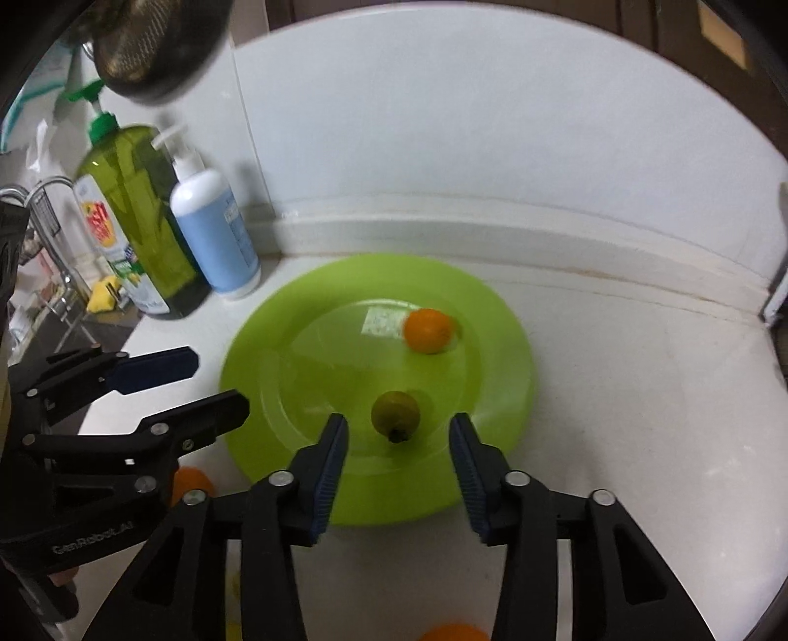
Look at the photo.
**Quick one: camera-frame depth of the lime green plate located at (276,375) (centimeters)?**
Roughly 21.1 centimeters from the viewpoint.

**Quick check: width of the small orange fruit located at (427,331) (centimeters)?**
Probably around 3.6 centimeters.

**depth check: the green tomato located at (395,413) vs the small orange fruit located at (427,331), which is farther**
The small orange fruit.

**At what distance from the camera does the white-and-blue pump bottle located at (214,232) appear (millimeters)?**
It's about 223 millimeters away.

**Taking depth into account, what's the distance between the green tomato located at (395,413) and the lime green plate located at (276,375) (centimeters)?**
10.1 centimeters

